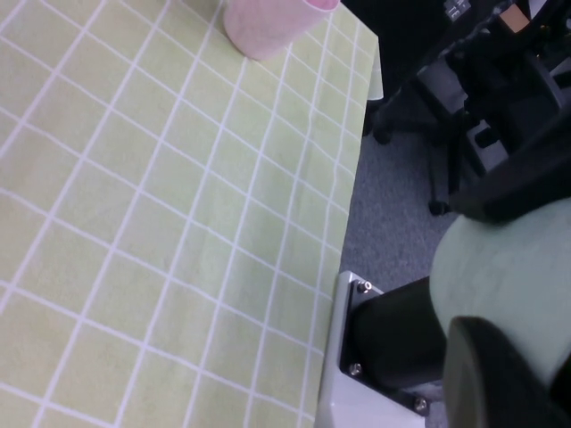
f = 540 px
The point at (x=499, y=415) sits 3.0in from the camera.
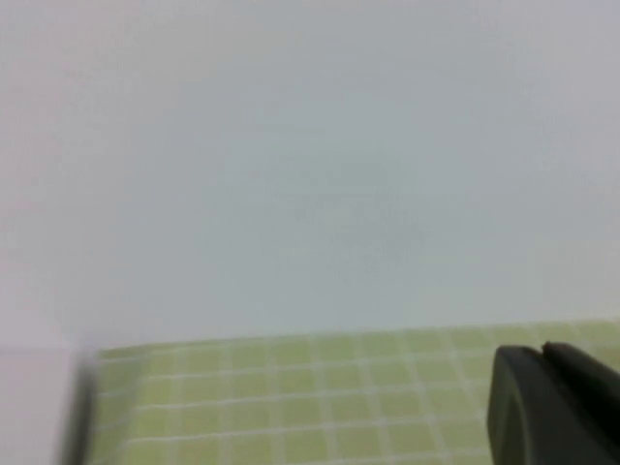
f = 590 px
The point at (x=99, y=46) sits 17.4in from the camera.
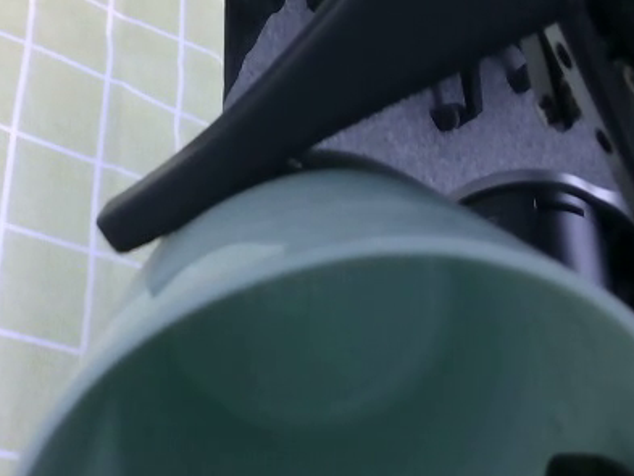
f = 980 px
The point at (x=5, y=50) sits 11.8in from the camera.
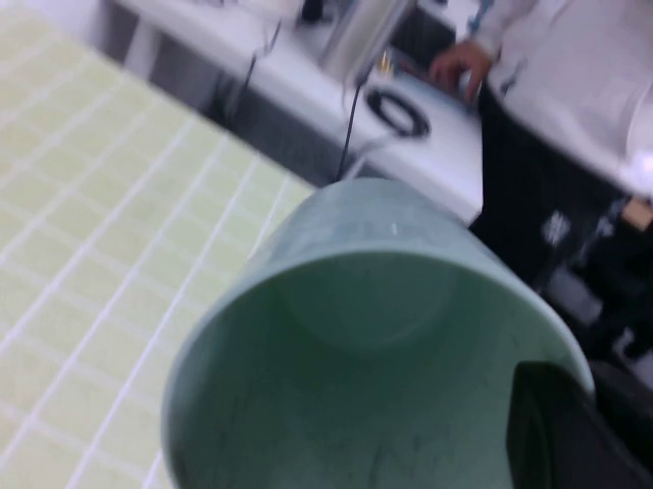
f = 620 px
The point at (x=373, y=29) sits 31.8in from the camera.
